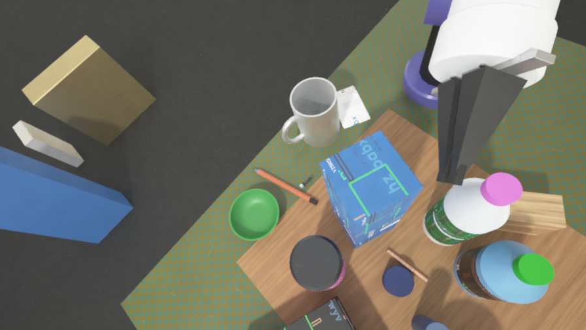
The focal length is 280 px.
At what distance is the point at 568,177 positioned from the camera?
1.420 ft

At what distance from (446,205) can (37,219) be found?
1507mm

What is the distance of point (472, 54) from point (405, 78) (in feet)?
1.105

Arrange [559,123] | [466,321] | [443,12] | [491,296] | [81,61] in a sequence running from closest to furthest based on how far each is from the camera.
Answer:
[491,296] < [443,12] < [466,321] < [559,123] < [81,61]

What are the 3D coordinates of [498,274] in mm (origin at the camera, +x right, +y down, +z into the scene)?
(225, 120, 309)

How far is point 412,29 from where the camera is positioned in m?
0.598

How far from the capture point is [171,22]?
6.819 feet

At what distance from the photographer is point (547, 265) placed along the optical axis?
0.915ft

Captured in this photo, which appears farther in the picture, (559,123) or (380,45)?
(380,45)

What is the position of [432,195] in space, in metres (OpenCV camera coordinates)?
(0.229, 0.050, 0.462)

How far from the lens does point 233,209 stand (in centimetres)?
49.9

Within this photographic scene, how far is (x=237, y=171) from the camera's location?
149.7cm

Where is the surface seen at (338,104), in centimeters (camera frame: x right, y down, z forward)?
(9.1, -12.0, 56.2)

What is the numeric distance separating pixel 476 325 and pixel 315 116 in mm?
370

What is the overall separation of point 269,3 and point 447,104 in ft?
6.661

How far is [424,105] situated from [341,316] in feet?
1.262

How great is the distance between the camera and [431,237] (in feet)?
1.401

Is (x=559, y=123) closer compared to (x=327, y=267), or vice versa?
(x=327, y=267)

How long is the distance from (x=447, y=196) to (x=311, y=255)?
0.581ft

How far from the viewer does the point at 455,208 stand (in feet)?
1.032

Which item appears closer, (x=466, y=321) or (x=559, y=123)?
(x=466, y=321)

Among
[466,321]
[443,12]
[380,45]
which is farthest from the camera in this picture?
[380,45]

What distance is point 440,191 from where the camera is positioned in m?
0.462
